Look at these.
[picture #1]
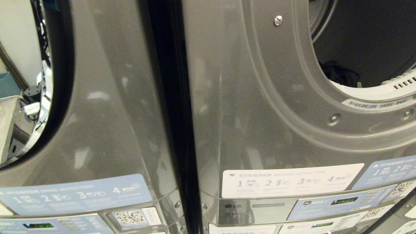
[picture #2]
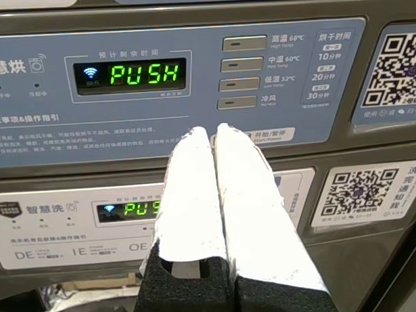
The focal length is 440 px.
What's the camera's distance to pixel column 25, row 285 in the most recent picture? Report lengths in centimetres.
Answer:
Pixel column 25, row 285 in the most recent picture is at a depth of 42.6 cm.
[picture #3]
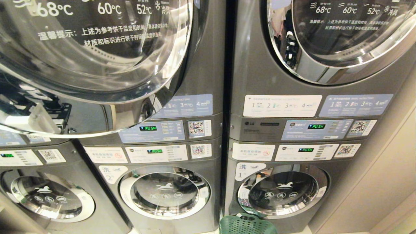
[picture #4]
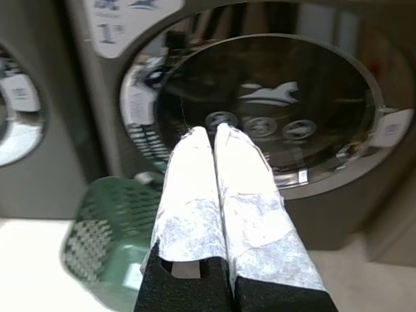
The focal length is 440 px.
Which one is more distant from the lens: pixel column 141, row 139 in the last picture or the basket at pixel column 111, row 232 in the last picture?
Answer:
From the camera's viewpoint, the farther of pixel column 141, row 139 in the last picture and the basket at pixel column 111, row 232 in the last picture is the basket at pixel column 111, row 232 in the last picture.
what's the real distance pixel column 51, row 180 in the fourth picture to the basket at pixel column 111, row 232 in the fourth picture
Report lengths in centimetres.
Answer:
Pixel column 51, row 180 in the fourth picture and the basket at pixel column 111, row 232 in the fourth picture are 21.0 cm apart.
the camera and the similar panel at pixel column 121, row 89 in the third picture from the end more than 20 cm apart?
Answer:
Yes.
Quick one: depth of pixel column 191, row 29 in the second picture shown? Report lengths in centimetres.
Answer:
In camera coordinates, pixel column 191, row 29 in the second picture shown has a depth of 26.1 cm.
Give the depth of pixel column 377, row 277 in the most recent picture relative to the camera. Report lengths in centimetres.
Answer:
Seen from the camera, pixel column 377, row 277 in the most recent picture lies at a depth of 128.1 cm.
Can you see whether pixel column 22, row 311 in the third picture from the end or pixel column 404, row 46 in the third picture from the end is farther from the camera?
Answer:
Of the pair pixel column 22, row 311 in the third picture from the end and pixel column 404, row 46 in the third picture from the end, the one farther out is pixel column 22, row 311 in the third picture from the end.
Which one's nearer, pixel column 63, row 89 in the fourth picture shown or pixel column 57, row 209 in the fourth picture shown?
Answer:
When pixel column 63, row 89 in the fourth picture shown and pixel column 57, row 209 in the fourth picture shown are compared by distance to the camera, the closer is pixel column 63, row 89 in the fourth picture shown.
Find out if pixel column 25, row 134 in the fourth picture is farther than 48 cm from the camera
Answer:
Yes.
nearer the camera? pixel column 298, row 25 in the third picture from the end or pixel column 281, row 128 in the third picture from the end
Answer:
Between pixel column 298, row 25 in the third picture from the end and pixel column 281, row 128 in the third picture from the end, the one more in the foreground is pixel column 298, row 25 in the third picture from the end.
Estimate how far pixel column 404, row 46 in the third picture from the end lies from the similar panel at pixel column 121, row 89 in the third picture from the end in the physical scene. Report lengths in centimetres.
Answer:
The straight-line distance between the similar panel at pixel column 121, row 89 in the third picture from the end and pixel column 404, row 46 in the third picture from the end is 19.1 cm.
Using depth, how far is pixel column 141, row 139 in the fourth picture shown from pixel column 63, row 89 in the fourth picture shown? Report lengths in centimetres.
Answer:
The distance from pixel column 141, row 139 in the fourth picture shown to pixel column 63, row 89 in the fourth picture shown is 18.4 cm.
